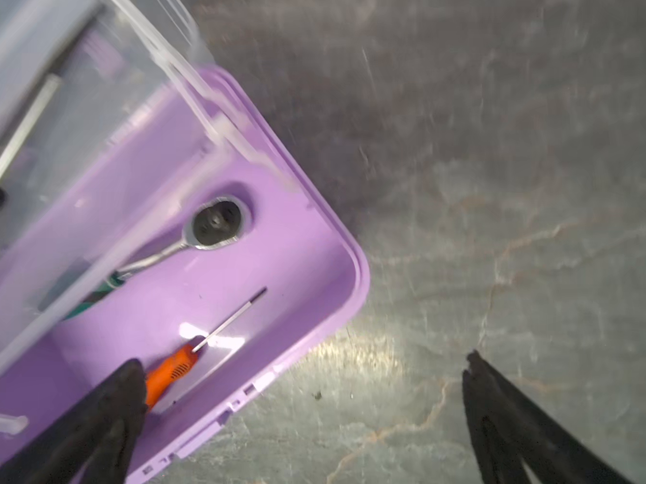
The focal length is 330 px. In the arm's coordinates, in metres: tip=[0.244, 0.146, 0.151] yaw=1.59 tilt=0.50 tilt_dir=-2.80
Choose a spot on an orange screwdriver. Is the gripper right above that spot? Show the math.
Orange screwdriver: pixel (179, 363)
Where the gripper would land: (334, 271)
Gap right in the picture ~ -0.120 m
Gap up in the picture ~ -0.072 m
Picture right, in the arm's axes = (cos(yaw), sin(yaw)) = (cos(1.59), sin(1.59)) = (-0.019, 1.000)
Picture up, in the arm's axes = (-sin(yaw), cos(yaw)) = (-1.000, -0.019)
Move = gap right * picture right + gap up * picture up = -0.120 * (-0.019, 1.000) + (-0.072) * (-1.000, -0.019) = (0.074, -0.119) m
Target = tip + move = (0.244, 0.146) + (0.074, -0.119) = (0.318, 0.027) m
Distance to move = sqrt(0.074**2 + (-0.119)**2) = 0.140 m
Lined up (within 0.02 m)? 0.140 >= 0.02, so no
